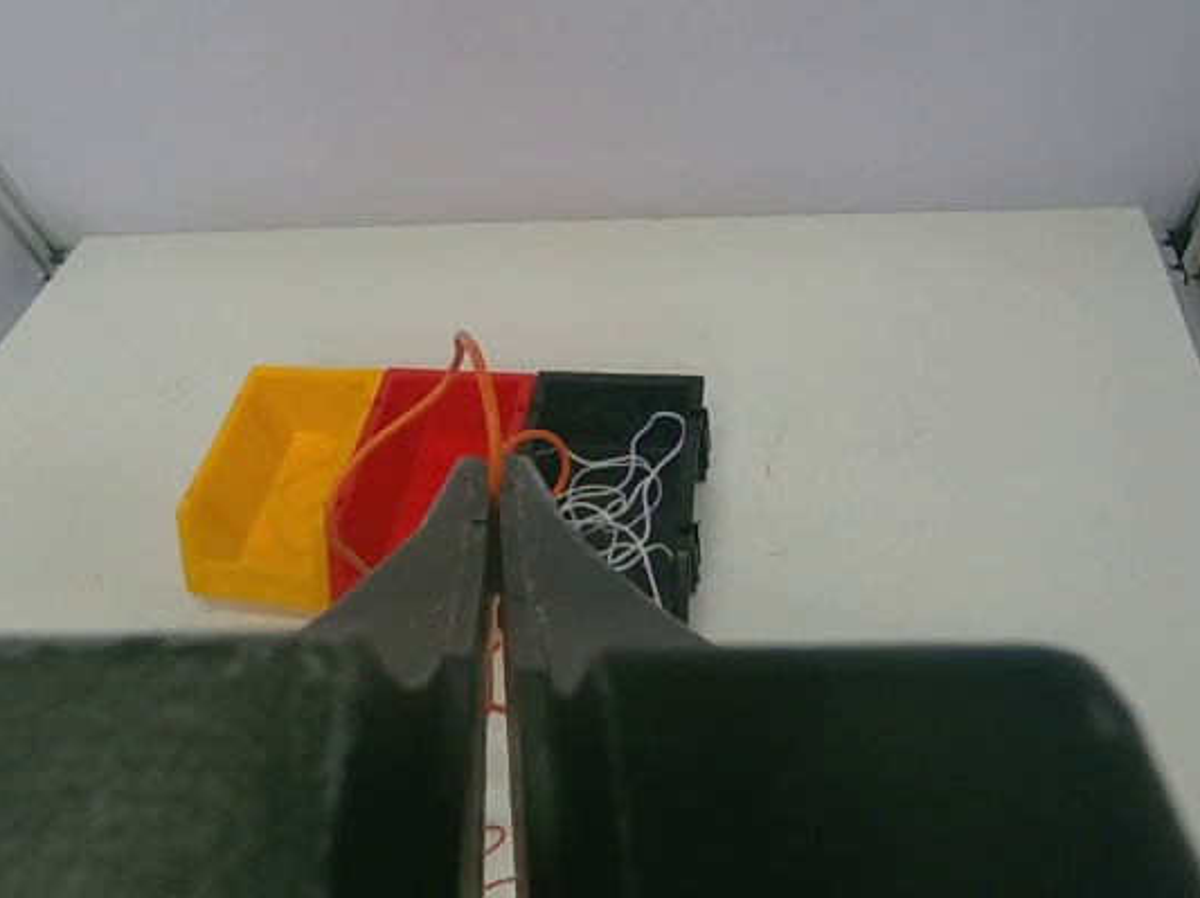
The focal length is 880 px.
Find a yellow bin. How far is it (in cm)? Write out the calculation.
Pixel: (253, 509)
Endpoints: (244, 598), (297, 368)
Span in the image = √((297 - 244)² + (598 - 368)²) = 236 px
Actual span ≈ 18.2 cm
Depth = focal length · actual span / span in the image = 880 · 18.2 / 236 = 67.9 cm
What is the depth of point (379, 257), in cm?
90.3
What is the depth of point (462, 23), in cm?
74.4
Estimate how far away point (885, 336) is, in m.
0.69
